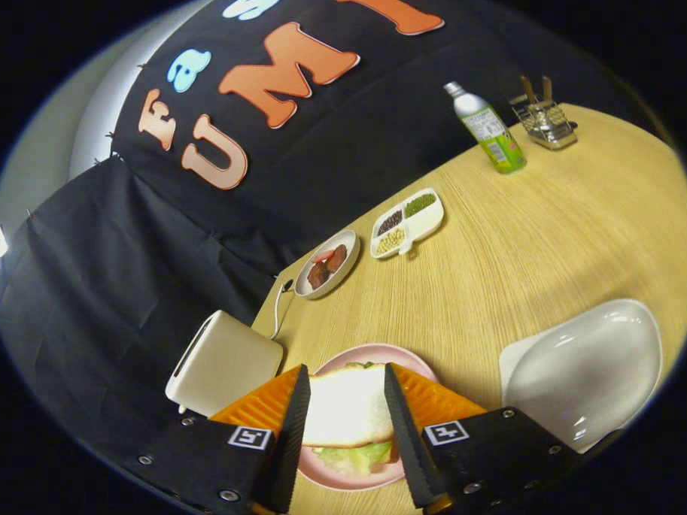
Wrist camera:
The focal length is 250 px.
**Looking from the camera, how much further away is the pink plate seen at (374, 355) than the spot at pixel (485, 322)? Reply in plain English.**
The distance from the camera to the pink plate seen at (374, 355) minus the distance to the spot at pixel (485, 322) comes out to 4.8 cm.

**Camera-wise, the spot at pixel (167, 299) or the spot at pixel (369, 258), which is closer? Reply in plain English.**
Between the spot at pixel (167, 299) and the spot at pixel (369, 258), the one that comes first in depth is the spot at pixel (369, 258).

**Is the spot at pixel (173, 258) more than 50 cm from where the picture was taken? True or false?**
true

**How much more depth does the spot at pixel (198, 208) have than the spot at pixel (515, 385)? Reply in plain English.**
The offset in depth of the spot at pixel (198, 208) relative to the spot at pixel (515, 385) is 88.5 cm.

